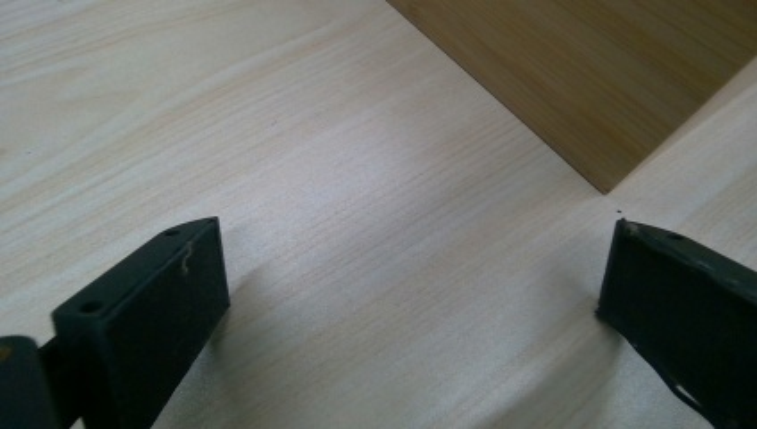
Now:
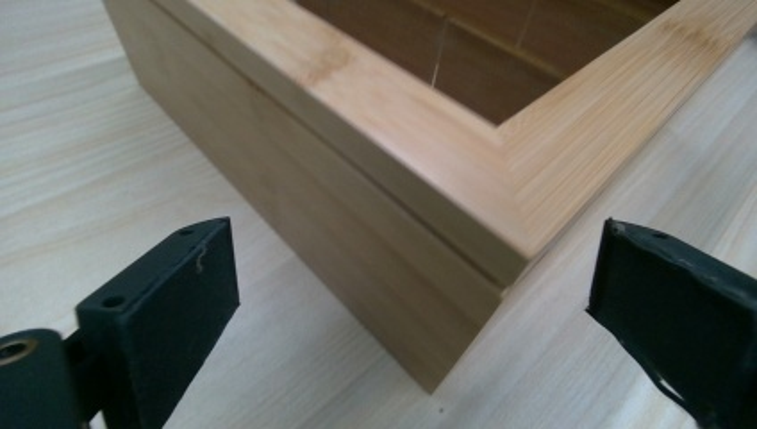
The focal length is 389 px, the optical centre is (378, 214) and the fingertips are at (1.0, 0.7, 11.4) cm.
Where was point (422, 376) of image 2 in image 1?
[597, 172]
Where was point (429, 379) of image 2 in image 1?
[605, 175]
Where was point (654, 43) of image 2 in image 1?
out of view
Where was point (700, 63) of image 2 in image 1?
out of view
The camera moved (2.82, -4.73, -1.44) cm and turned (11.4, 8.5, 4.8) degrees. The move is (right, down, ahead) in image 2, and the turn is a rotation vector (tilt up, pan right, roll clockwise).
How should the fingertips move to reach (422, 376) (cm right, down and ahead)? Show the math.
Same point in image 1: (597, 172)
Lens distortion: small
Corrected for the turn = (597, 172) rotated by (-11.4, -8.5, -4.8) degrees = (525, 235)
Shift in y = 235 − 376 = -141 px
Pixels from centre = 235 − 214 = 21 px
Depth = (focal length × move down − pixels from centre × move ahead) ÷ shift = (389 × (-4.73) − 21 × (-1.44)) ÷ (-141) = (-1839.97 − (-30.24)) ÷ (-141) = -1809.73 ÷ (-141) = 12.8 cm
Right of the camera = (x − centre x) × depth ÷ focal length = (422 − 378) × 12.8 ÷ 389 = 1.4 cm
Down from the camera = (y − centre y) × depth ÷ focal length = (376 − 214) × 12.8 ÷ 389 = 5.3 cm
Offset = (right, down, depth) − fingertips = (1.4, 5.3, 12.8) − (1.0, 0.7, 11.4) = (0.4, 4.6, 1.4) cm
Between the fingers? no
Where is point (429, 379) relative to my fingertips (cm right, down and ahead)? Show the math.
Same point in image 1: (605, 175)
Lens distortion: small
Corrected for the turn = (605, 175) rotated by (-11.4, -8.5, -4.8) degrees = (532, 238)
Shift in y = 238 − 379 = -141 px
Pixels from centre = 238 − 214 = 24 px
Depth = (focal length × move down − pixels from centre × move ahead) ÷ shift = (389 × (-4.73) − 24 × (-1.44)) ÷ (-141) = (-1839.97 − (-34.56)) ÷ (-141) = -1805.41 ÷ (-141) = 12.8 cm
Right of the camera = (x − centre x) × depth ÷ focal length = (429 − 378) × 12.8 ÷ 389 = 1.7 cm
Down from the camera = (y − centre y) × depth ÷ focal length = (379 − 214) × 12.8 ÷ 389 = 5.4 cm
Offset = (right, down, depth) − fingertips = (1.7, 5.4, 12.8) − (1.0, 0.7, 11.4) = (0.7, 4.7, 1.4) cm
Between the fingers? no
